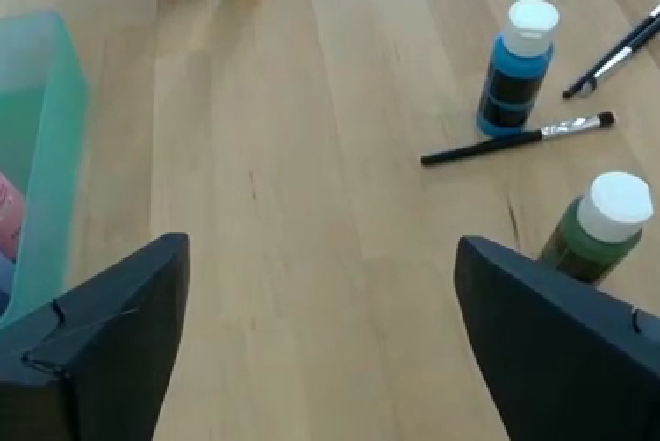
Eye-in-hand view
camera-to-blue bottle @ (x=518, y=64) distance = 13 in.
